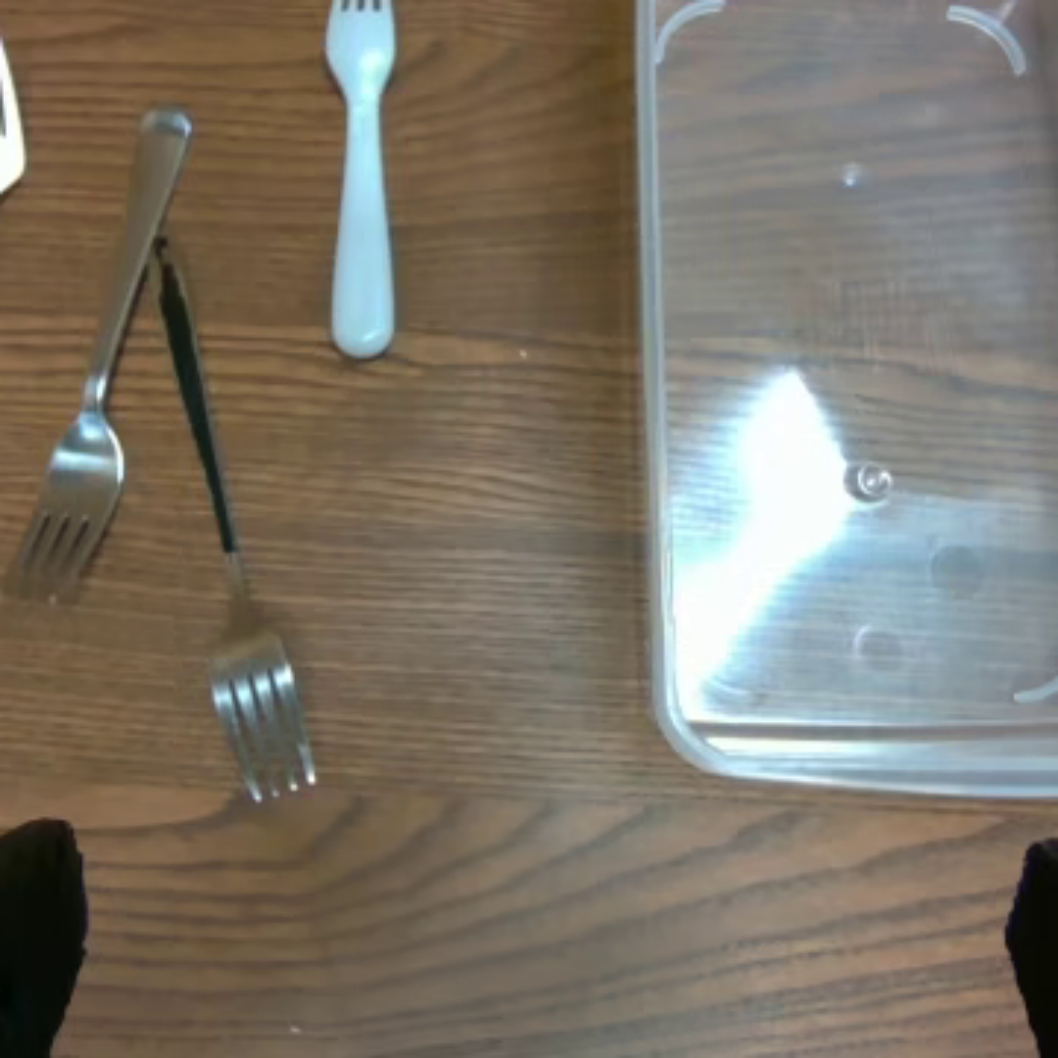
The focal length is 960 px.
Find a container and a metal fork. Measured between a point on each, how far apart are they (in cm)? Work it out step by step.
Container: pixel (1050, 562), depth ≈ 33.3 cm
Metal fork: pixel (83, 486), depth ≈ 32.2 cm
Difference in the image plane ≈ 33.4 cm
Depth difference = 33.3 − 32.2 = 1.1 cm
Distance = √(difference in the image plane² + depth difference²) = √(33.4² + 1.1²) = 33.4 cm
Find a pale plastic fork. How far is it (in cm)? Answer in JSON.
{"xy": [362, 189], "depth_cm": 34.8}
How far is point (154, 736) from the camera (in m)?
0.308
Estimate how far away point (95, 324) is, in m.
0.337
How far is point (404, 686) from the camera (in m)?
0.315
